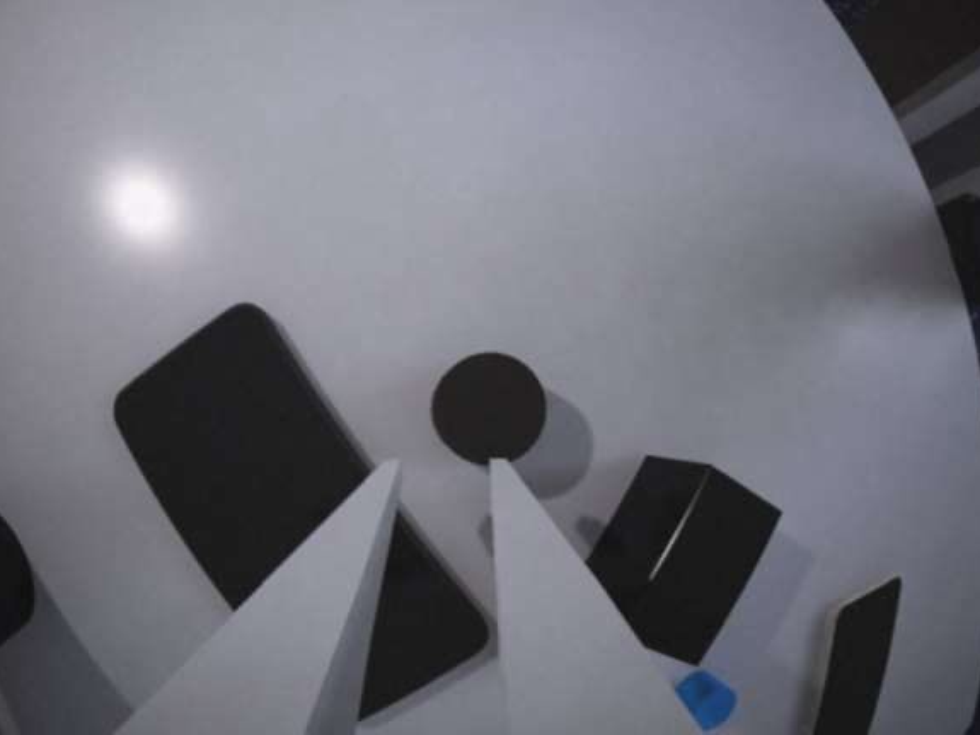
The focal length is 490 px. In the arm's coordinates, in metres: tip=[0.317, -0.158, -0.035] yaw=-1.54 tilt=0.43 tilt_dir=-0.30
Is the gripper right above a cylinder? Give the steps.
Cylinder: pixel (490, 408)
Spot straight below the gripper: (438, 457)
Offset right in the image ≈ 0.016 m
Offset up in the image ≈ 0.018 m
Image right, in the arm's axes = (cos(yaw), sin(yaw)) = (cos(-1.54), sin(-1.54)) = (0.031, -1.000)
Image up, in the arm's axes = (-sin(yaw), cos(yaw)) = (1.000, 0.031)
Move = offset right · image right + offset up · image up = 0.016 · (0.031, -1.000) + 0.018 · (1.000, 0.031) = (0.018, -0.015) m
Target = tip + move = (0.317, -0.158) + (0.018, -0.015) = (0.335, -0.173) m
Distance to move = √(0.018² + (-0.015)²) = 0.023 m
Lined up (within 0.02 m)? 0.023 ≥ 0.02, so no
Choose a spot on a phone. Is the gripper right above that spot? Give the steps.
Phone: pixel (275, 485)
Spot straight below the gripper: (438, 457)
Offset right in the image ≈ -0.058 m
Offset up in the image ≈ -0.009 m
Image right, in the arm's axes = (cos(yaw), sin(yaw)) = (cos(-1.54), sin(-1.54)) = (0.031, -1.000)
Image up, in the arm's axes = (-sin(yaw), cos(yaw)) = (1.000, 0.031)
Move = offset right · image right + offset up · image up = -0.058 · (0.031, -1.000) + (-0.009) · (1.000, 0.031) = (-0.011, 0.058) m
Target = tip + move = (0.317, -0.158) + (-0.011, 0.058) = (0.306, -0.100) m
Distance to move = √((-0.011)² + 0.058²) = 0.059 m
Lined up (within 0.02 m)? 0.059 ≥ 0.02, so no
